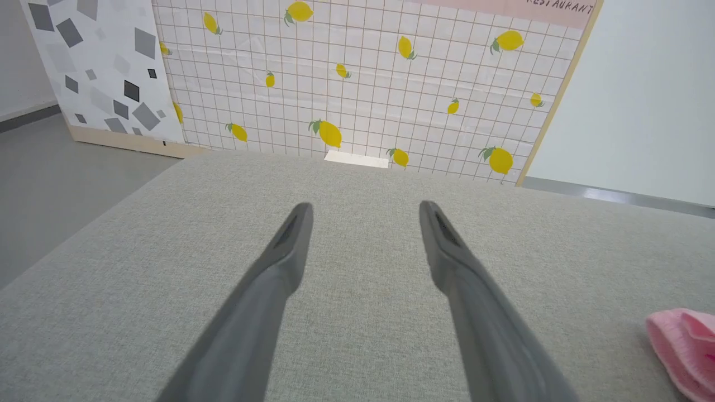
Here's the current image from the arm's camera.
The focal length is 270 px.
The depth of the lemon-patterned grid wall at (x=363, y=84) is 84 centimeters.
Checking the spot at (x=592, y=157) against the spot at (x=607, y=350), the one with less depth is the spot at (x=607, y=350).
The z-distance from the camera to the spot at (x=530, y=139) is 85 centimeters.
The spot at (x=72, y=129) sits 110 centimeters from the camera.
